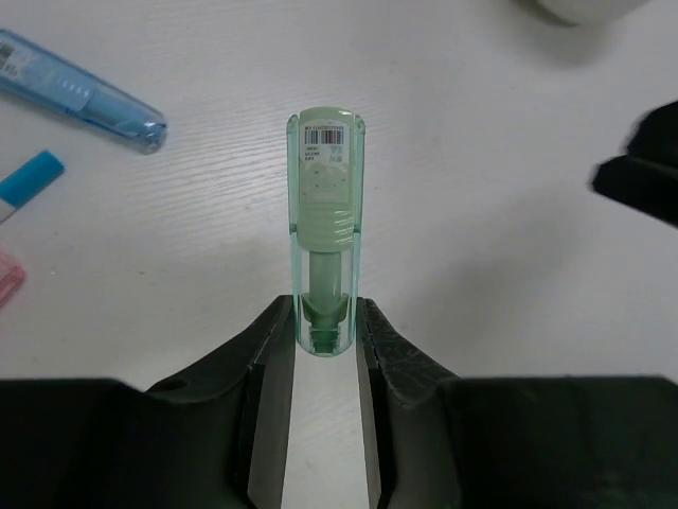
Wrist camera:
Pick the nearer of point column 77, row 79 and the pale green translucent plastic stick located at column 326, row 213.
the pale green translucent plastic stick located at column 326, row 213

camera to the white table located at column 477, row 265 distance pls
28.9 cm

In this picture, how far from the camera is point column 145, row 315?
21.4 cm

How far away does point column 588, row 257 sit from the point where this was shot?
32.8 cm

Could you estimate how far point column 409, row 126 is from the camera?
28.0 cm

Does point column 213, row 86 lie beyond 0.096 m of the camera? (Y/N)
Y

